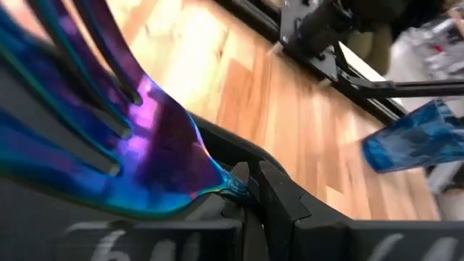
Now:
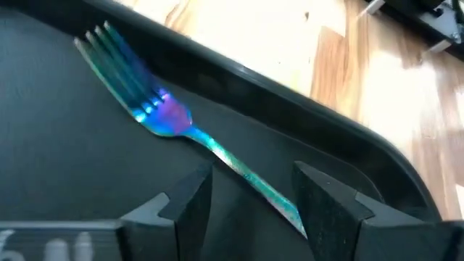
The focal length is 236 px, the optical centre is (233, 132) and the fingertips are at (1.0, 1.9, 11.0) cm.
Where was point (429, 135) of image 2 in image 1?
[311, 151]
